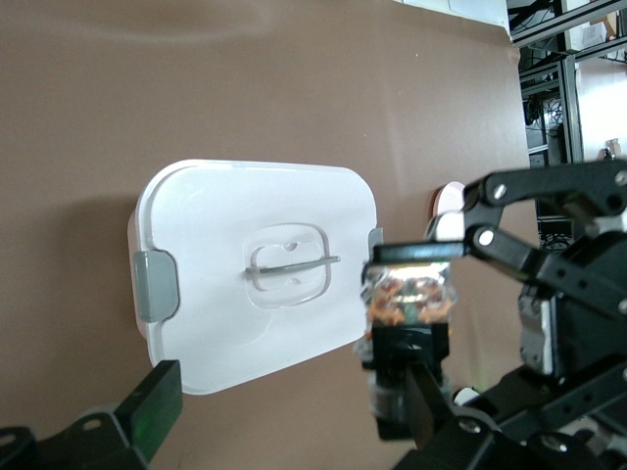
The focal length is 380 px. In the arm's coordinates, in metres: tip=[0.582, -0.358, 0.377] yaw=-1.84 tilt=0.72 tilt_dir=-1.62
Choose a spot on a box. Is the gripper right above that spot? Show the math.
Box: at (225, 225)
Going straight down, the gripper lands at: (103, 308)
Offset right in the picture: about 0.083 m
Offset up in the picture: about 0.091 m
Picture right, in the arm's axes = (cos(yaw), sin(yaw)) = (cos(-1.84), sin(-1.84)) = (-0.266, -0.964)
Picture up, in the arm's axes = (-sin(yaw), cos(yaw)) = (0.964, -0.266)
Move = offset right * picture right + offset up * picture up = 0.083 * (-0.266, -0.964) + 0.091 * (0.964, -0.266) = (0.066, -0.104) m
Target = tip + move = (0.582, -0.358) + (0.066, -0.104) = (0.648, -0.462) m
Length of the move = sqrt(0.066^2 + (-0.104)^2) = 0.123 m
Lined up (within 0.02 m)? 0.123 >= 0.02, so no
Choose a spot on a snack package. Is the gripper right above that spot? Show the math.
Snack package: at (411, 299)
Going straight down, the gripper lands at: (103, 308)
Offset right in the picture: about 0.034 m
Offset up in the picture: about 0.036 m
Picture right, in the arm's axes = (cos(yaw), sin(yaw)) = (cos(-1.84), sin(-1.84)) = (-0.266, -0.964)
Picture up, in the arm's axes = (-sin(yaw), cos(yaw)) = (0.964, -0.266)
Move = offset right * picture right + offset up * picture up = 0.034 * (-0.266, -0.964) + 0.036 * (0.964, -0.266) = (0.026, -0.042) m
Target = tip + move = (0.582, -0.358) + (0.026, -0.042) = (0.608, -0.400) m
Length of the move = sqrt(0.026^2 + (-0.042)^2) = 0.049 m
Lined up (within 0.02 m)? 0.049 >= 0.02, so no
